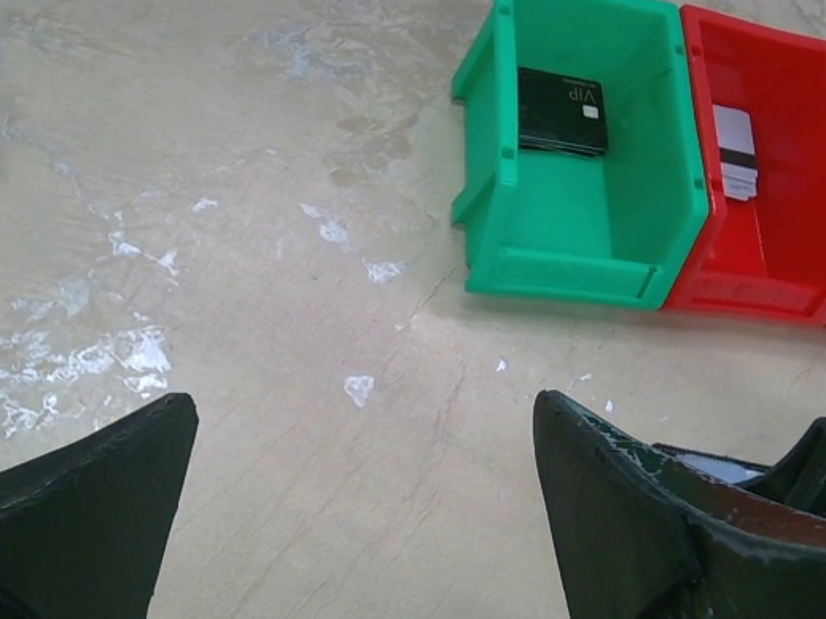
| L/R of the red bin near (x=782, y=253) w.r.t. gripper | right |
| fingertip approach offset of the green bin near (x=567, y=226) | 22.1 cm |
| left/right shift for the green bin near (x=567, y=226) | right by 11.9 cm |
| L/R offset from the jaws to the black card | right by 12.0 cm |
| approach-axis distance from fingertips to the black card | 29.4 cm |
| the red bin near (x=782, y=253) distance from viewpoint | 41.2 cm |
